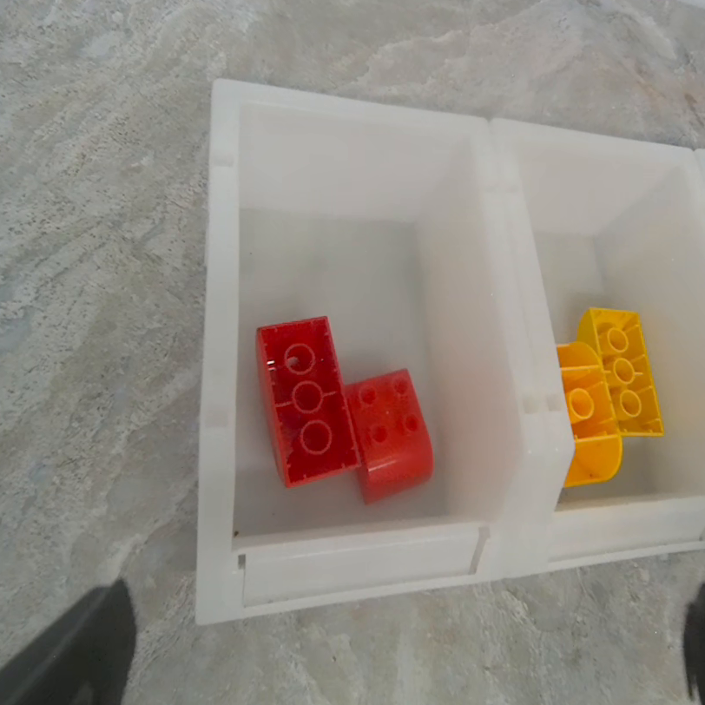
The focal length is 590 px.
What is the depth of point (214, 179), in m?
0.213
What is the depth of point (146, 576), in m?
0.226
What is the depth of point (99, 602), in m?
0.088
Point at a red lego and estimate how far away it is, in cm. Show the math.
Pixel: (313, 444)
Edge pixels: (267, 409), (343, 392)
Size in the image = √((343 − 267)² + (409 − 392)²) = 78 px
Actual size ≈ 3.3 cm
Depth = focal length × actual size ÷ size in the image = 590 × 3.3 ÷ 78 = 25.0 cm
